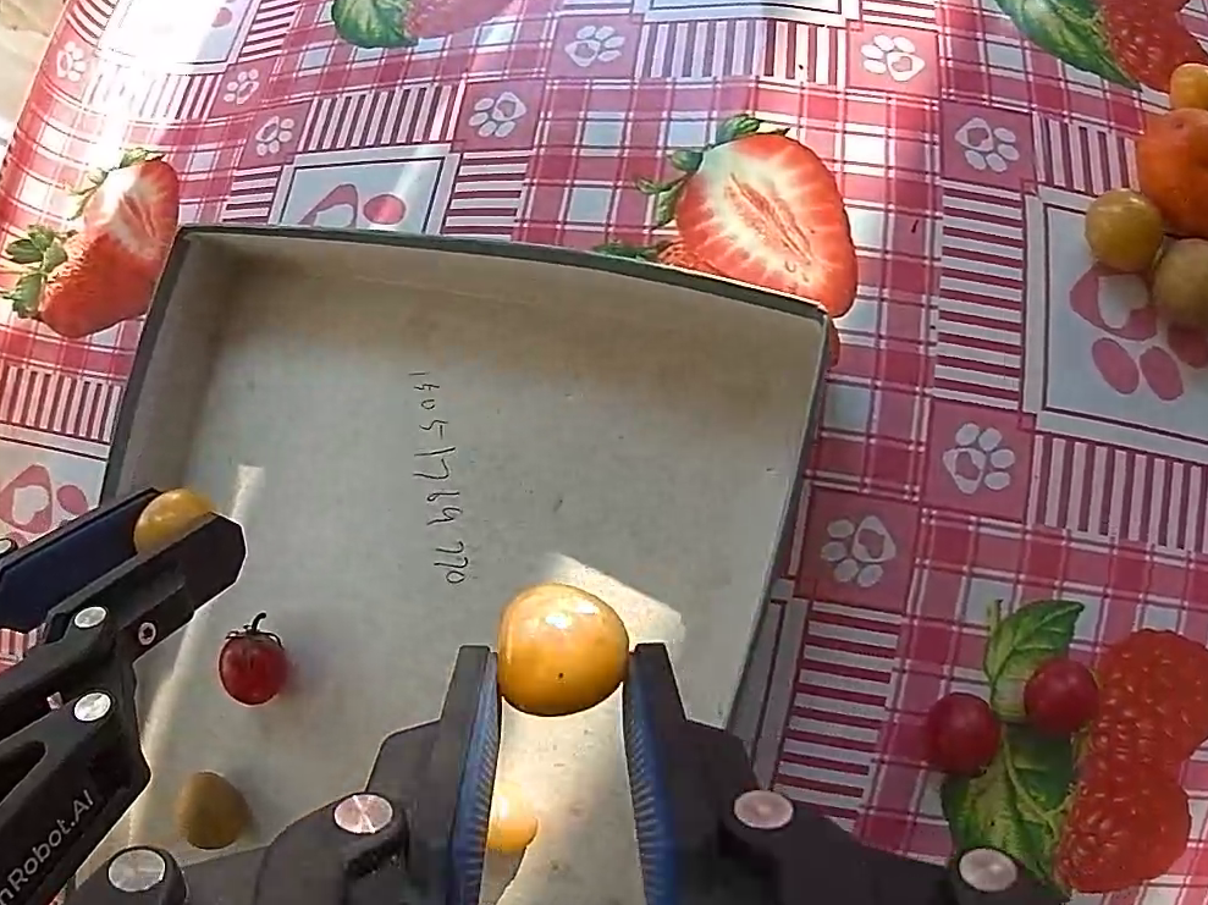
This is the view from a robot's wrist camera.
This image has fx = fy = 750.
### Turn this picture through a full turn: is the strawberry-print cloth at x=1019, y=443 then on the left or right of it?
Right

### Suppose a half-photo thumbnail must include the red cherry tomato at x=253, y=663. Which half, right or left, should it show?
Left

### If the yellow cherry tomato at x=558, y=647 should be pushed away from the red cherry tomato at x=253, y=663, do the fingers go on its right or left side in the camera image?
Left

